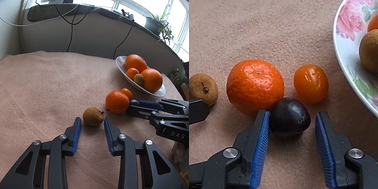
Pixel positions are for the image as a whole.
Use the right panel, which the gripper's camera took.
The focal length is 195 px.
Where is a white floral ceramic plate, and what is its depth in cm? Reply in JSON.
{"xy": [339, 32], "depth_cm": 13.3}
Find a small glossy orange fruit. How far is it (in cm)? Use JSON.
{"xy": [310, 83], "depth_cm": 12.6}
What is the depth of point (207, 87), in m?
0.143
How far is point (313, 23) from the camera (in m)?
0.186
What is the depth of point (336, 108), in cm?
13.1
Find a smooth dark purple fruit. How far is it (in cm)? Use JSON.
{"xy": [290, 117], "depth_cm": 11.0}
